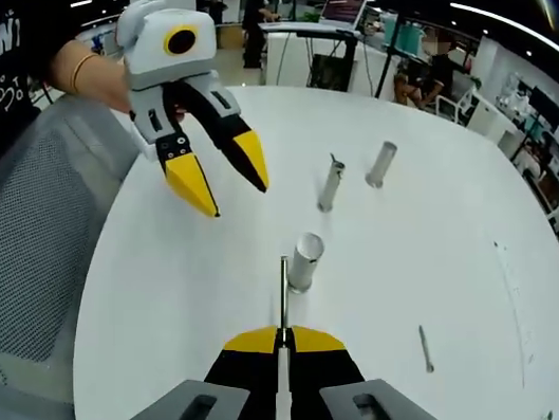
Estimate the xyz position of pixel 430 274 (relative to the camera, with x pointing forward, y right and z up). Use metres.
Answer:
(0.207, 0.175, -0.070)

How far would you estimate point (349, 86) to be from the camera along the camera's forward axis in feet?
5.920

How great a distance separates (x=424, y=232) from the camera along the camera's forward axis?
246 mm

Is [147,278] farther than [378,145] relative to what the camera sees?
No

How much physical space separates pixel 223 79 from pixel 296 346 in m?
3.282

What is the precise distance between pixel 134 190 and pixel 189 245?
130mm

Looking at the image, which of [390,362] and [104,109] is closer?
[390,362]

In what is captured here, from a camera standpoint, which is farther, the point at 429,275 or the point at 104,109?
the point at 104,109

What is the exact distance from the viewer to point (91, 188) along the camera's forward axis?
0.826 ft

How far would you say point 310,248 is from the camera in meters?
0.146

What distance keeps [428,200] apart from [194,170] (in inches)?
12.49

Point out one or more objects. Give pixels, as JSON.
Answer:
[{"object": "held cotter pin", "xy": [283, 287]}]

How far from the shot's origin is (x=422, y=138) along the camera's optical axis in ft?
1.383

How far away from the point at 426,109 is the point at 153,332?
2490mm

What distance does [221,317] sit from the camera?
16.9cm

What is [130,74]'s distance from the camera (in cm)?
12.1

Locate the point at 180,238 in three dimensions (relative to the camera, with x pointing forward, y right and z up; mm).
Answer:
(216, -104, -29)

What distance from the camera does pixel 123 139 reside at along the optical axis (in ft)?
0.983
